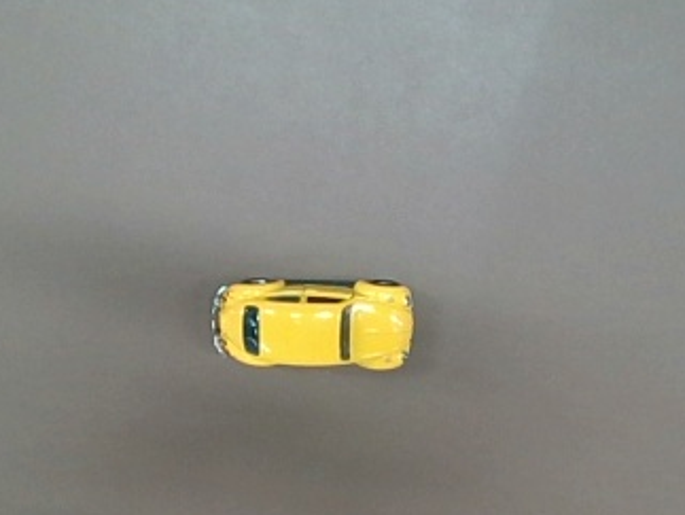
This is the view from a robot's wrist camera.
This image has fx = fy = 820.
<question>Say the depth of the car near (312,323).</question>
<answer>~424 mm</answer>
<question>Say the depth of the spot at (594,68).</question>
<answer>~444 mm</answer>
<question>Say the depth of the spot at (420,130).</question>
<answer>~447 mm</answer>
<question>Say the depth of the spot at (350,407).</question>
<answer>~470 mm</answer>
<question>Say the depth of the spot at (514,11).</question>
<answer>~439 mm</answer>
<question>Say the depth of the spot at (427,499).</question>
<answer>~479 mm</answer>
